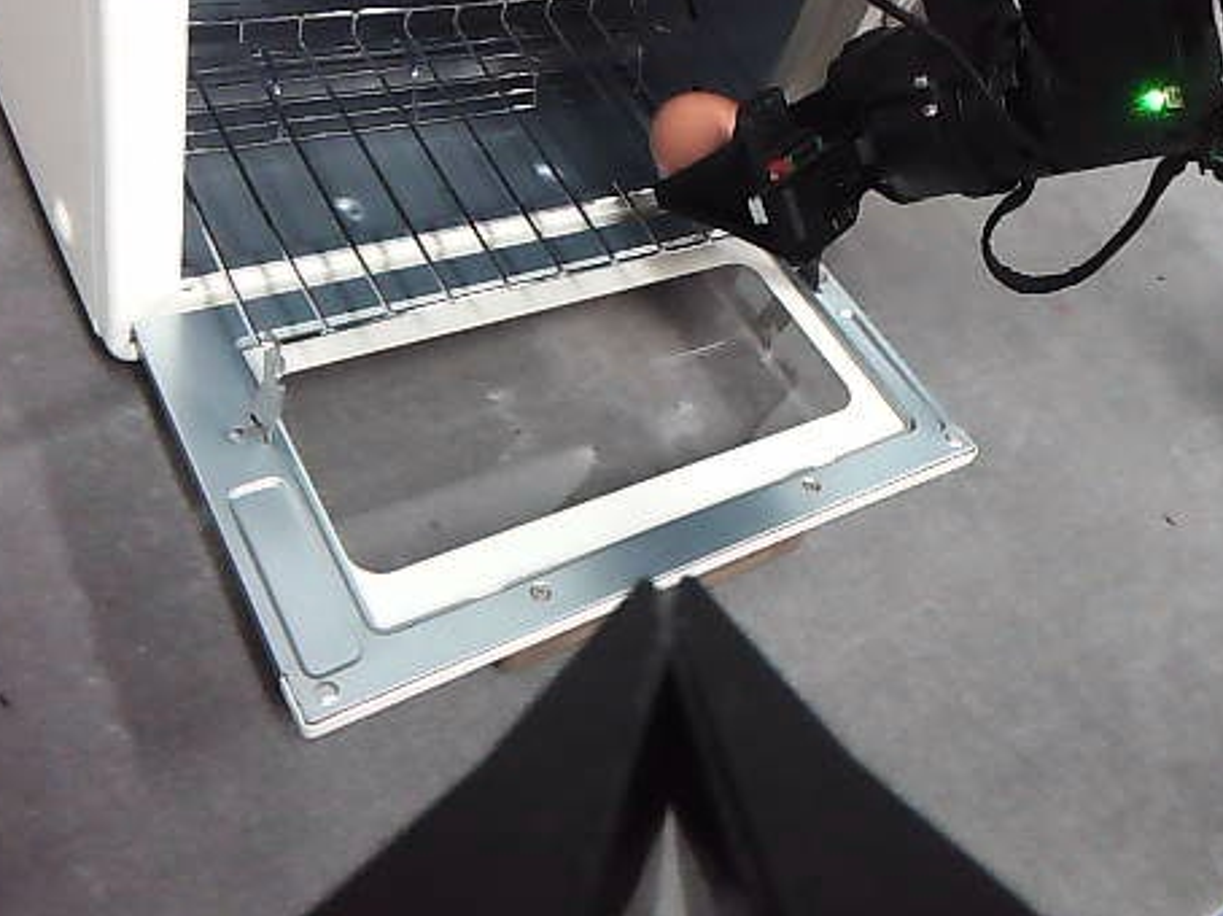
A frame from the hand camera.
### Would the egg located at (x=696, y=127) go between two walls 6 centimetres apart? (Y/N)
Y

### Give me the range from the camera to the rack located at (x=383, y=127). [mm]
567 millimetres

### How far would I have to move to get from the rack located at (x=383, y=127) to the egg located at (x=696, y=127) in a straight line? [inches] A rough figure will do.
6 inches

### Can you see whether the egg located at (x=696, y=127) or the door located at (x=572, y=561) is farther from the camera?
the egg

